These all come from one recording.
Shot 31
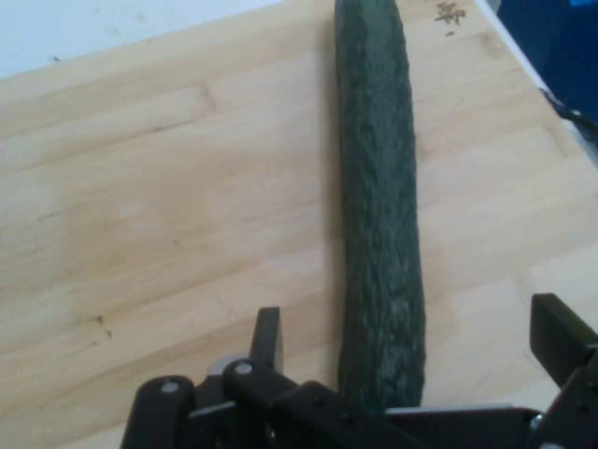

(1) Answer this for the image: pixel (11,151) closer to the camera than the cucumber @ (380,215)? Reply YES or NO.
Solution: NO
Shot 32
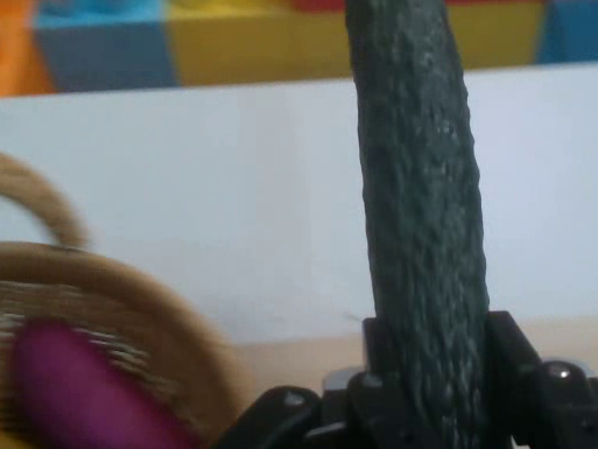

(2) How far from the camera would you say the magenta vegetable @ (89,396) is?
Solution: 327 mm
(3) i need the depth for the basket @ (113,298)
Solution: 351 mm
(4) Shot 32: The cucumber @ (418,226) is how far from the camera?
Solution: 157 mm
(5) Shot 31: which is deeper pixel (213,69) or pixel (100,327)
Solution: Pixel (213,69)
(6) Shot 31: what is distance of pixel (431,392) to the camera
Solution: 251 mm
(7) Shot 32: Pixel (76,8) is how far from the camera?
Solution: 824 mm
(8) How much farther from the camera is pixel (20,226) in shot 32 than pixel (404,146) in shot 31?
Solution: 186 mm
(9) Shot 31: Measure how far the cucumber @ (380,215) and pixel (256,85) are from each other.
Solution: 121 mm
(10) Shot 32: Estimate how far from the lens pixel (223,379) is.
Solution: 317 mm
